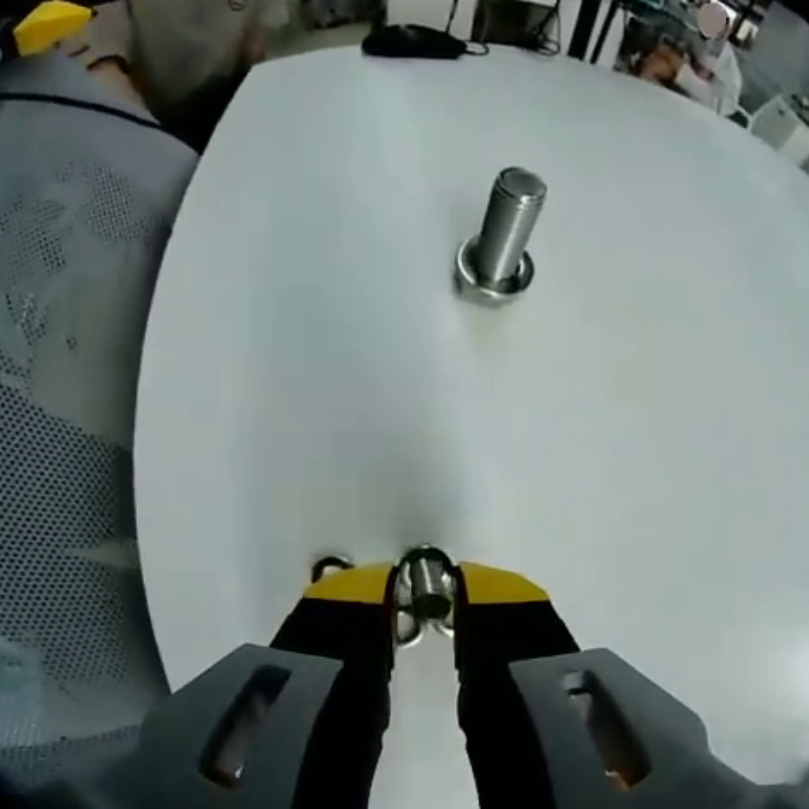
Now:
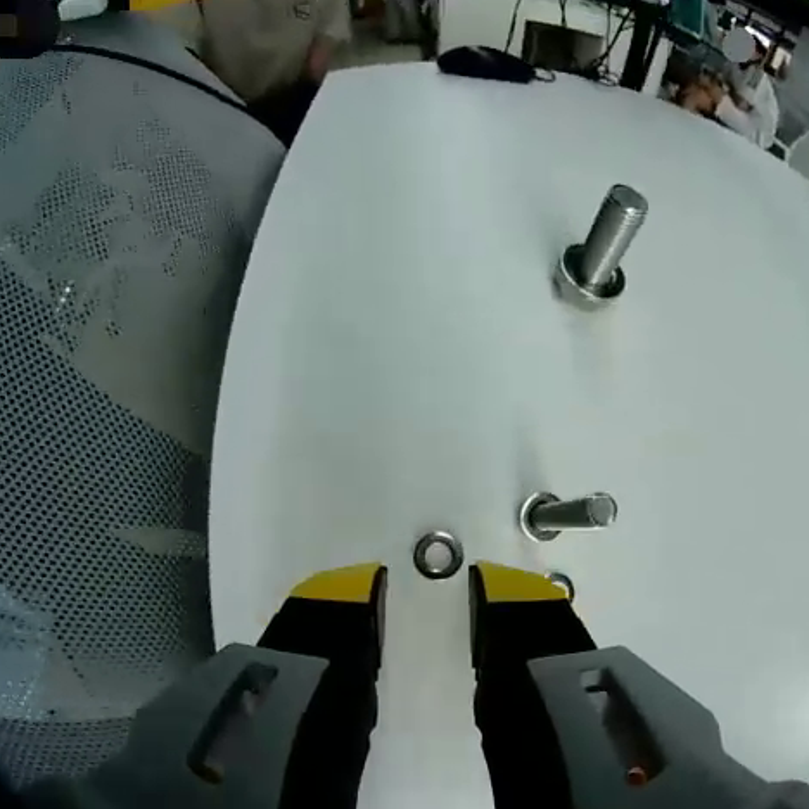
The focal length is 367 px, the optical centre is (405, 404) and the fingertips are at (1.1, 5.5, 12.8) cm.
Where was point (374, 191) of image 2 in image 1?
[278, 191]
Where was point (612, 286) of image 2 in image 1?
[521, 278]
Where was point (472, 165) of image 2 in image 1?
[381, 154]
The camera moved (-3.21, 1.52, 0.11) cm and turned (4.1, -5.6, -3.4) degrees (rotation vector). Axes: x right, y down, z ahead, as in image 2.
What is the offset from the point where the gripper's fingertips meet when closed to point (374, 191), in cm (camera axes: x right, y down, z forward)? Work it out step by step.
Match in image 1: (278, 191)
Lens distortion: too large to triangulate
Depth ≈ 20.9 cm
Right of the camera ≈ -2.0 cm
Down from the camera ≈ -13.9 cm
Offset = (right, down, depth) − fingertips = (-2.0, -13.9, 20.9) − (1.1, 5.5, 12.8) = (-3.1, -19.4, 8.1) cm
Between the fingers? no
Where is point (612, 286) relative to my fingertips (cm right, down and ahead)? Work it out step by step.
Match in image 1: (521, 278)
Lens distortion: too large to triangulate
Depth ≈ 15.3 cm
Right of the camera ≈ 10.2 cm
Down from the camera ≈ -5.8 cm
Offset = (right, down, depth) − fingertips = (10.2, -5.8, 15.3) − (1.1, 5.5, 12.8) = (9.1, -11.3, 2.5) cm
Between the fingers? no
